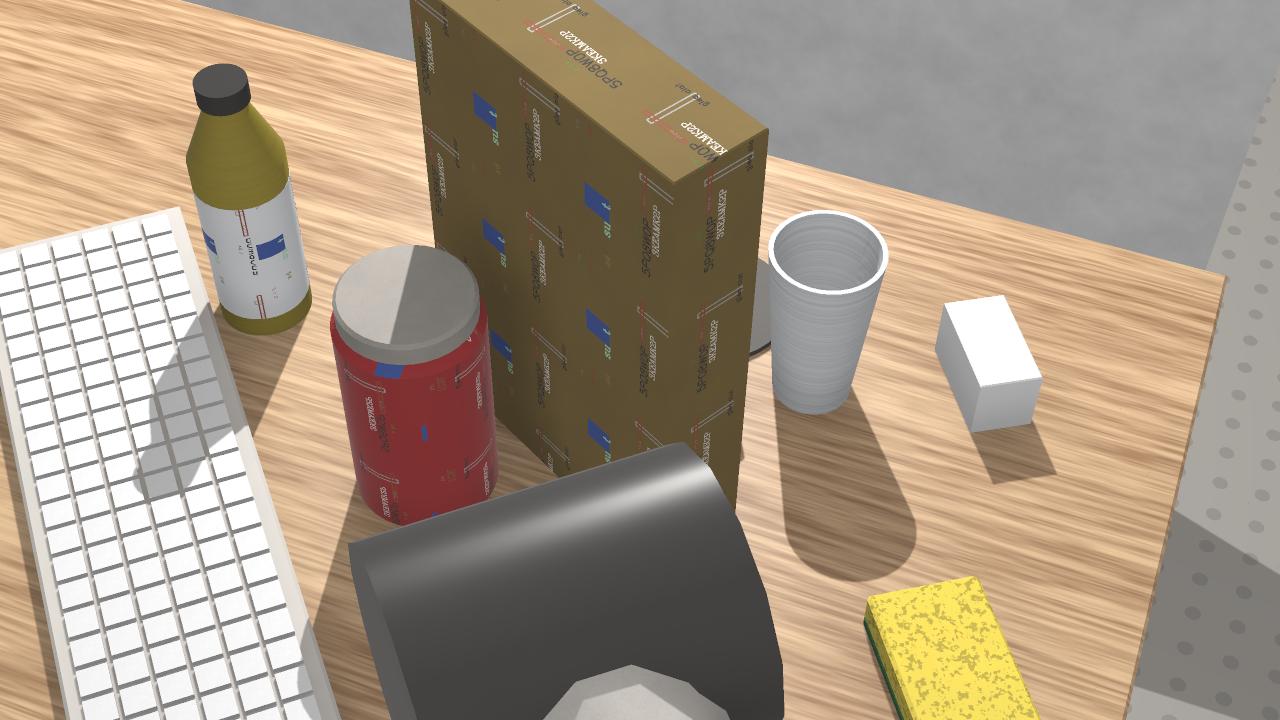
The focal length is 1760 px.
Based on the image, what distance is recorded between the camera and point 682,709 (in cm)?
48.9

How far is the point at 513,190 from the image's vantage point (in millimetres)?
876

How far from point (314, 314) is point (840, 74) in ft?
2.185

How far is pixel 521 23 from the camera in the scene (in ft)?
2.710

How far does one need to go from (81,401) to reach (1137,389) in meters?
0.629

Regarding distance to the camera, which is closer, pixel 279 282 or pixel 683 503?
pixel 683 503

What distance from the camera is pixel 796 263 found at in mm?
1020

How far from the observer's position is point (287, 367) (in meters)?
1.069

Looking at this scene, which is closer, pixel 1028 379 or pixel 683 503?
pixel 683 503

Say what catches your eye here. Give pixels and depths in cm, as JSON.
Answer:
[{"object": "bottle", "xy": [246, 207], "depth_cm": 100.6}, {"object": "cup", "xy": [816, 317], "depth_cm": 97.5}]

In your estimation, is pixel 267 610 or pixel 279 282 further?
pixel 279 282

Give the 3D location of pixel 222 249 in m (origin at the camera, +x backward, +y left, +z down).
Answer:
(-1.034, 0.245, -0.065)

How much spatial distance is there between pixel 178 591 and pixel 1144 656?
42.66 inches

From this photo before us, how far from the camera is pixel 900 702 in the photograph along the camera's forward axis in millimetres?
904

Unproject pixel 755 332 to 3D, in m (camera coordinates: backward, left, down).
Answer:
(-1.087, -0.071, -0.017)

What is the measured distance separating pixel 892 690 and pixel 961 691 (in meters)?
0.039

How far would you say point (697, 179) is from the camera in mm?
764

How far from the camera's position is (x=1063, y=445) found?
40.77 inches
